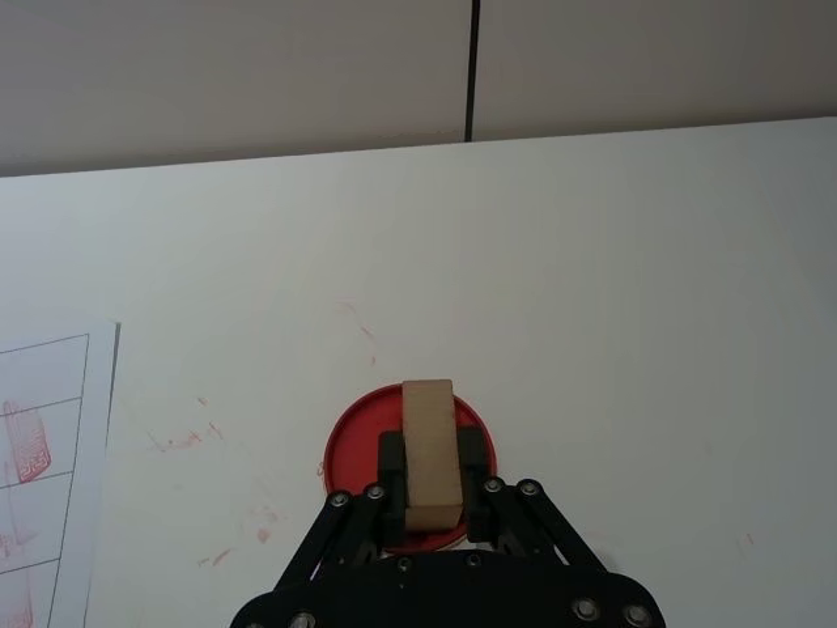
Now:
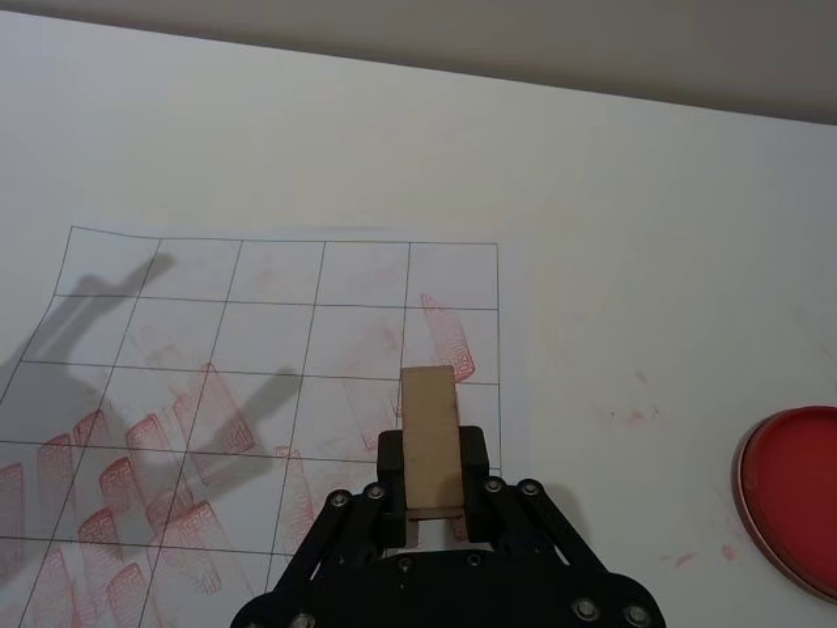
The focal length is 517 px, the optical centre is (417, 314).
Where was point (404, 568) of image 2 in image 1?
on the gripper
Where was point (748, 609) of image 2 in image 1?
hidden
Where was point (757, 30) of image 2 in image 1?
[275, 81]
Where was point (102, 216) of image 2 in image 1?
out of view
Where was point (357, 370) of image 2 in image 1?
out of view
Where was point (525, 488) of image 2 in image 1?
on the gripper
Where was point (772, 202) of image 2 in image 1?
[319, 213]
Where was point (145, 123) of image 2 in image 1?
out of view
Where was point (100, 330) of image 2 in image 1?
out of view
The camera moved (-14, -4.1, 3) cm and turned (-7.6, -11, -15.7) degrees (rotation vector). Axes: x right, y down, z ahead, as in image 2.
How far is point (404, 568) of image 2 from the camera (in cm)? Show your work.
In image 1: it moves with the camera, so can't triangulate
Depth by eye ~ 11.2 cm
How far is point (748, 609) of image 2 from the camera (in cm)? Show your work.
In image 1: hidden, so can't triangulate
Depth by eye ~ 17.7 cm
